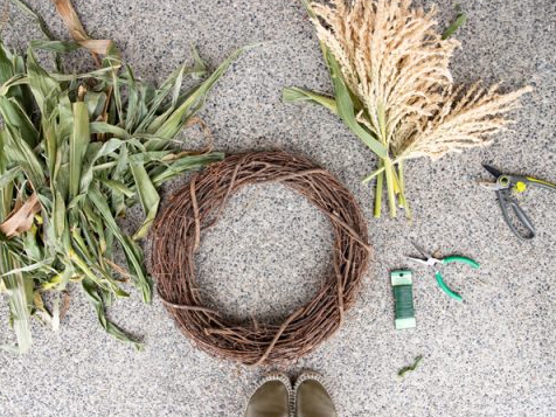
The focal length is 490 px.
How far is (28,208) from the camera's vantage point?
4.26ft

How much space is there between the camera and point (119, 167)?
1.32 m

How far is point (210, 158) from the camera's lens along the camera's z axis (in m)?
1.40

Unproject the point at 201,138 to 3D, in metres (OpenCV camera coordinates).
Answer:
(-0.22, -0.20, 1.45)

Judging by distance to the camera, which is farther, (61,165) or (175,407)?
(175,407)

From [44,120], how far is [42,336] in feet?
2.23

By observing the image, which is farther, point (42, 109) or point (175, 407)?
point (175, 407)

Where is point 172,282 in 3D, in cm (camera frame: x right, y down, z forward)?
(-30, 21, 140)

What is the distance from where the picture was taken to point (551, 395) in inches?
59.0

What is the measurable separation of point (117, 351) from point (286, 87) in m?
0.94

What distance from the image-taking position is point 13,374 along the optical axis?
1.51 m

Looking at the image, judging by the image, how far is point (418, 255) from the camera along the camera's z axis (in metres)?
1.47

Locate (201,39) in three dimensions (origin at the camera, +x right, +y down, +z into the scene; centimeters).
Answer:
(-22, -49, 144)

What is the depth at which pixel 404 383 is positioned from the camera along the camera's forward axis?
149 centimetres

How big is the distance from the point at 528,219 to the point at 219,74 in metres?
0.99

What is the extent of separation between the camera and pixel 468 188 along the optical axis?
4.78 ft

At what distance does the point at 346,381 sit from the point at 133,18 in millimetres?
1252

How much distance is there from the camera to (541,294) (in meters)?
1.48

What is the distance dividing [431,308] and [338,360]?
0.32 meters

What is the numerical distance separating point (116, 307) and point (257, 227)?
0.50 m
